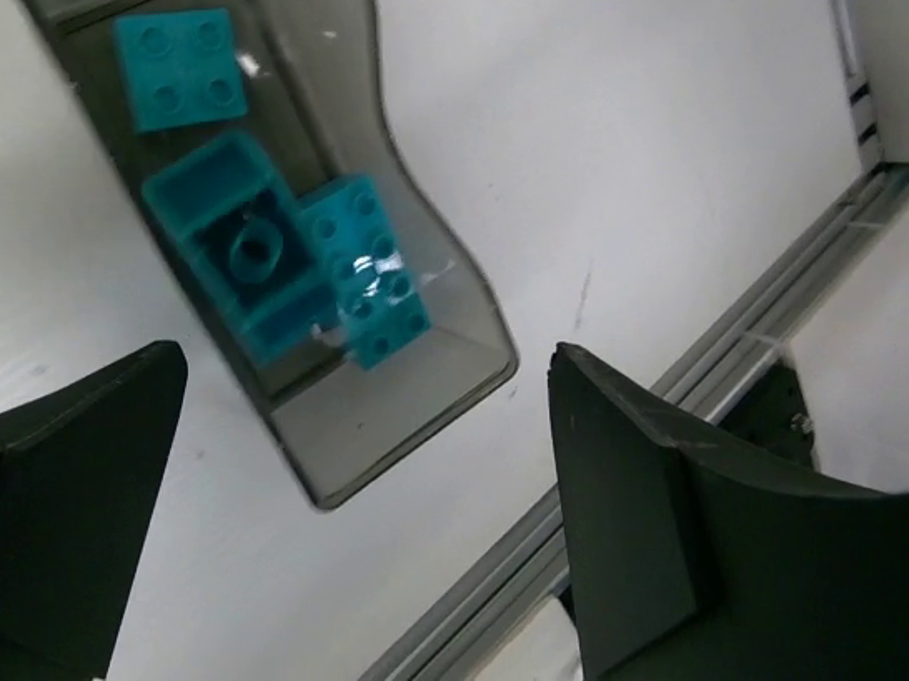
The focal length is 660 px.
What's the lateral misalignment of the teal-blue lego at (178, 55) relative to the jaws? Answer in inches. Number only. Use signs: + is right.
-2.0
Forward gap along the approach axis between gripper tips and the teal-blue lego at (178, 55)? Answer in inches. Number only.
3.5
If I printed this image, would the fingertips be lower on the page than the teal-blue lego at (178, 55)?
yes
